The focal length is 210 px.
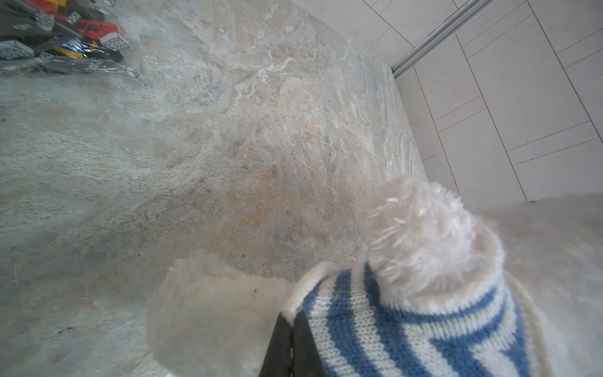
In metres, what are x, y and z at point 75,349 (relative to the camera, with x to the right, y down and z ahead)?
(-0.160, 0.103, 0.155)

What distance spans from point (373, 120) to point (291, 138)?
298 mm

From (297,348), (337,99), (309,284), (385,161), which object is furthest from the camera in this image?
(385,161)

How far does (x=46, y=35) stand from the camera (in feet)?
0.565

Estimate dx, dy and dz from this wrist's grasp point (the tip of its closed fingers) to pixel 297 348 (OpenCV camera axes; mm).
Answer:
(3, -5, -25)

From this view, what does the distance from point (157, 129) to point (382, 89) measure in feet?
2.019

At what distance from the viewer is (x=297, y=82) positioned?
1.296ft

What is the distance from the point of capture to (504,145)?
1.803ft

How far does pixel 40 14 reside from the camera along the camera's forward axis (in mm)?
177

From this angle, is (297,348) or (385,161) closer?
(297,348)

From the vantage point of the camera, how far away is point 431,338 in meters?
0.080

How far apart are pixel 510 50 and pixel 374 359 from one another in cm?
81.1

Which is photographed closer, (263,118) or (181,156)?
(181,156)

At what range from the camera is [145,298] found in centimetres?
18.6

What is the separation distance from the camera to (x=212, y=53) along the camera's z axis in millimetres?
302

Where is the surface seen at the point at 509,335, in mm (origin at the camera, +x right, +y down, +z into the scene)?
(85, 49, 82)

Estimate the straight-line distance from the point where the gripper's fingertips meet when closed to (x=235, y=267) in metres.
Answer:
0.157

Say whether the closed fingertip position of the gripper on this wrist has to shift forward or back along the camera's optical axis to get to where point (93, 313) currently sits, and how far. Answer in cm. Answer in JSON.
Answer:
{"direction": "forward", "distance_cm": 7.1}

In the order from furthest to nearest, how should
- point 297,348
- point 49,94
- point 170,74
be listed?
point 170,74 > point 49,94 > point 297,348

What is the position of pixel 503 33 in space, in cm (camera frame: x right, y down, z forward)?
(55.1, -40.5, 54.6)

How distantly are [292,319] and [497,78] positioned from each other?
2.626 ft

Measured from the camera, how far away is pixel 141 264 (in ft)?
0.624

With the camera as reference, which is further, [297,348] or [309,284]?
[309,284]

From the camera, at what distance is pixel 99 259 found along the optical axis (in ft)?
0.577

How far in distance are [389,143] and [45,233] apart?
24.24 inches

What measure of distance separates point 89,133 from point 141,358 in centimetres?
19.3

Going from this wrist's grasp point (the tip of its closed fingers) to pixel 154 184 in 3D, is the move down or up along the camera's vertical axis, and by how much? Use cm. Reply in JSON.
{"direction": "up", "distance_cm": 6.6}
